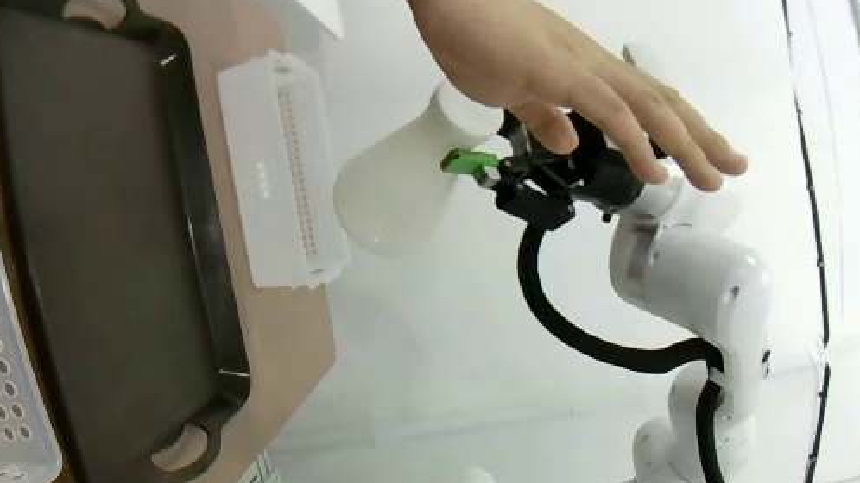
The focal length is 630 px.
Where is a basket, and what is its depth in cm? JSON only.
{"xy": [273, 100], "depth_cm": 67.8}
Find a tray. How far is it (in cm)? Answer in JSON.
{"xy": [107, 181], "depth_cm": 46.8}
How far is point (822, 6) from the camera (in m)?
1.235
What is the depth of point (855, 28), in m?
1.224
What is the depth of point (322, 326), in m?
1.003
